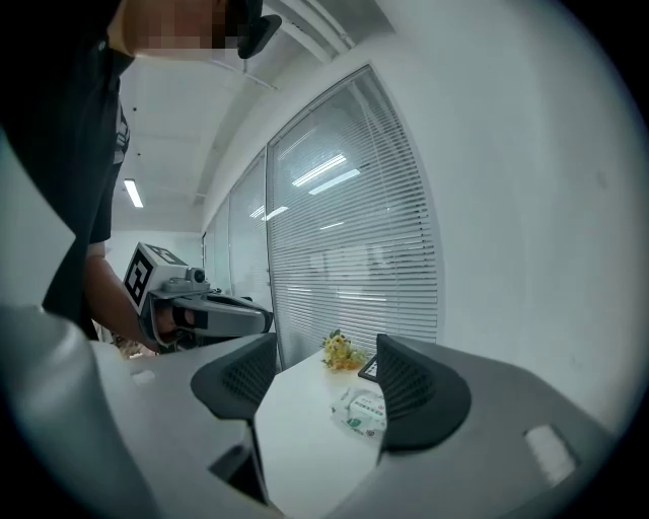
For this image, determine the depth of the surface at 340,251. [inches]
31.1in
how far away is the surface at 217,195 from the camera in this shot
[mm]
2636mm
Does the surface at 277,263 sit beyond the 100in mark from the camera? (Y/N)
N
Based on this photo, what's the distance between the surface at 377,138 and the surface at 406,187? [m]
0.308m
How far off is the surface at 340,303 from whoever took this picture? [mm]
796mm
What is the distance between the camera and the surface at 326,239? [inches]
33.3in
